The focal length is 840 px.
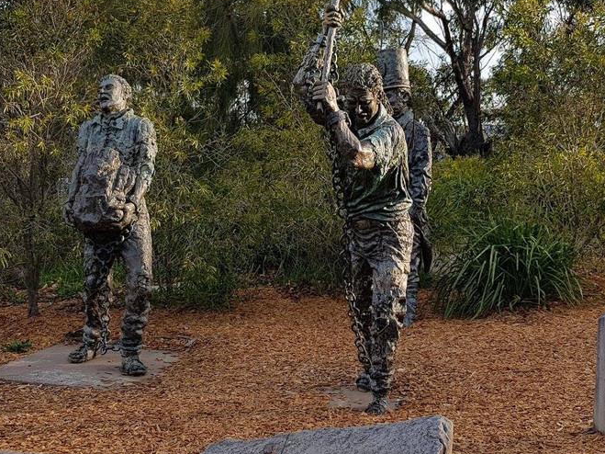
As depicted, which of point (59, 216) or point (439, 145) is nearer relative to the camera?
point (59, 216)

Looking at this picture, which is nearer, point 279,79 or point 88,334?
point 88,334

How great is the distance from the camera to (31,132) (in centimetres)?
845

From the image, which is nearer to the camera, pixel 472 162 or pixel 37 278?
pixel 37 278

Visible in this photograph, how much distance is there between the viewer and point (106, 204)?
6.52 meters

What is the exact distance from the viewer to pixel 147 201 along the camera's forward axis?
8887 mm

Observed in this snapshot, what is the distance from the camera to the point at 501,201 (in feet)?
36.0

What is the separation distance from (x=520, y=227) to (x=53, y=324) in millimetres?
5302

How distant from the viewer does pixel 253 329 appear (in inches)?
354

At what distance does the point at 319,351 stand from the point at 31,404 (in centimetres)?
268

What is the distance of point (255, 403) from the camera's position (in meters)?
5.87

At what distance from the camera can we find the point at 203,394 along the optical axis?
20.3ft

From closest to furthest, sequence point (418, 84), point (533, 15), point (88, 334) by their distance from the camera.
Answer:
point (88, 334)
point (533, 15)
point (418, 84)

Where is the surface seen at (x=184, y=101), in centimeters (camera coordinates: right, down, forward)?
(-146, -156, 1060)

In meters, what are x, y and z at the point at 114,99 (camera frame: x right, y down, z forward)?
(-1.47, -1.00, 6.71)

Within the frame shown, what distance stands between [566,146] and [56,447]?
8.11 meters

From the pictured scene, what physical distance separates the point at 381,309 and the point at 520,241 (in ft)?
15.8

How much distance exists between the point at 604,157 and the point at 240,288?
196 inches

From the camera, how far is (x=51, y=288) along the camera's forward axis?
39.8 feet

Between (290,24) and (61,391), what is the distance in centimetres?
654

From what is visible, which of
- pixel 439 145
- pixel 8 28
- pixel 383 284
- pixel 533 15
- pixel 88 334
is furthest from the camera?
pixel 439 145

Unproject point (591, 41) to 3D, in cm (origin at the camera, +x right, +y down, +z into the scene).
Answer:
(397, -254, 1122)

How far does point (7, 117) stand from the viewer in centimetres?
869
